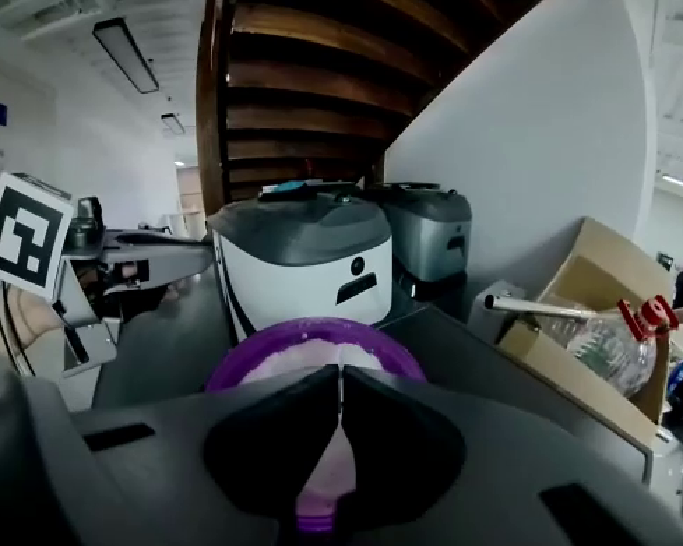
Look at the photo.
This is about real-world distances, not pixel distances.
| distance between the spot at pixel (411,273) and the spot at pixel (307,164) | 102.0 centimeters. |
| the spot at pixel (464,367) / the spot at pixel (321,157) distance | 159.0 centimeters. |
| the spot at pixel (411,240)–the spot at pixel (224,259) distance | 75.5 centimeters. |
